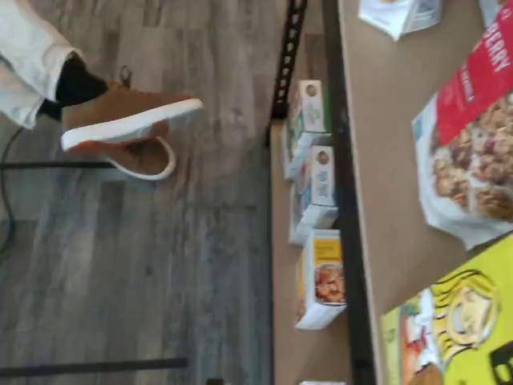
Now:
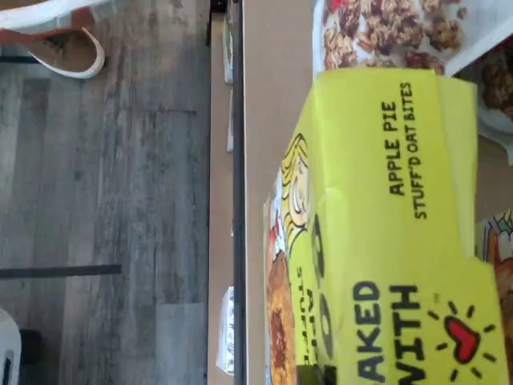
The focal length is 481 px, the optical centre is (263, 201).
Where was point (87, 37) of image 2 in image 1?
[161, 144]
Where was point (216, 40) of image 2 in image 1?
[275, 143]
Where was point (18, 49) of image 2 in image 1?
[98, 156]
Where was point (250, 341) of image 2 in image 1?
out of view
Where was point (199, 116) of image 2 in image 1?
[258, 212]
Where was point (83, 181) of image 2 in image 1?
[154, 276]
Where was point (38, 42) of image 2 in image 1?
[118, 150]
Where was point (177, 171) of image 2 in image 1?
[240, 264]
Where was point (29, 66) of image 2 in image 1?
[106, 171]
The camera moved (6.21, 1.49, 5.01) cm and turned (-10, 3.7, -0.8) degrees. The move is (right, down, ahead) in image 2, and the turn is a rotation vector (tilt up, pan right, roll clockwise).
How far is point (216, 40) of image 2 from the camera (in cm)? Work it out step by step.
In image 1: (275, 143)
Lens distortion: small
With the camera's turn undone = (275, 143) rotated by (10, -3.7, 0.8) degrees = (245, 55)
Shift in x = 245 − 216 = 29 px
Pixels from centre = 245 − 263 = -18 px
Depth = (focal length × move right − pixels from centre × move ahead) / shift = (481 × 6.21 − (-18) × 5.01) / 29 = (2987.01 − (-90.18)) / 29 = 3077.19 / 29 = 106.1 cm
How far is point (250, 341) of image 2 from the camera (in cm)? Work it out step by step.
In image 1: out of view, so can't triangulate
Depth ≈ 26.9 cm
